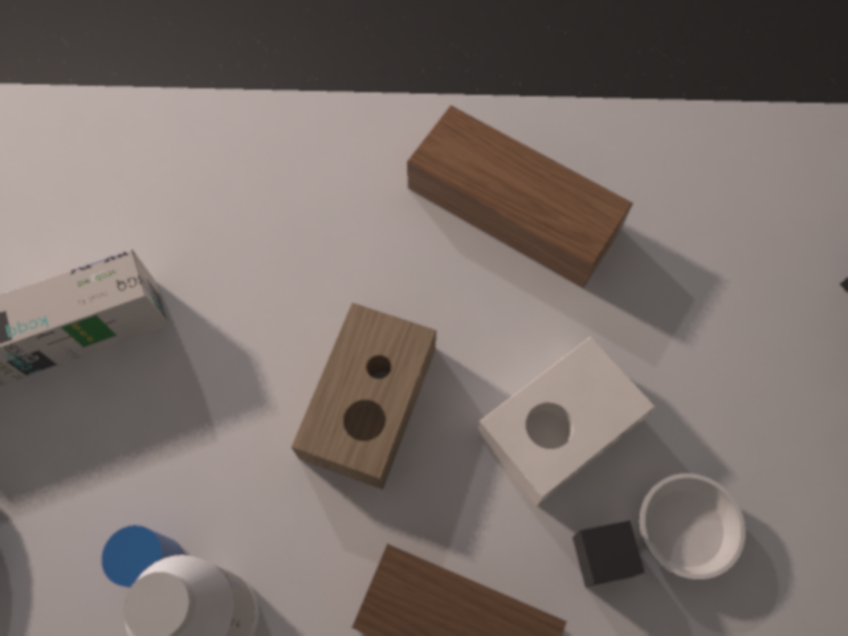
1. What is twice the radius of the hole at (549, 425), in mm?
29
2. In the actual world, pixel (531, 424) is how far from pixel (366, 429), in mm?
104
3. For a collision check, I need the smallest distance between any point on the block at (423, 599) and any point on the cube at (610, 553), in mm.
27
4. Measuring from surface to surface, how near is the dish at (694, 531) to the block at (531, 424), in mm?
35
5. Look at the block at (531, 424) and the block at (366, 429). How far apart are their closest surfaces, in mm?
44
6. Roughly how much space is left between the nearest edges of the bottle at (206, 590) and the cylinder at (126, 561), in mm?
4
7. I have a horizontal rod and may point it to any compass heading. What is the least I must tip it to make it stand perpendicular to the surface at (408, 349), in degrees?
90
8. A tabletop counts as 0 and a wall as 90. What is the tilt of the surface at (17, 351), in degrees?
90
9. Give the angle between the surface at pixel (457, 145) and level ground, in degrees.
0
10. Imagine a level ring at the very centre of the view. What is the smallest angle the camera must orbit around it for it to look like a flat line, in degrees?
68
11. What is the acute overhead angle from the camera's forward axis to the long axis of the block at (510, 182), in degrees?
56
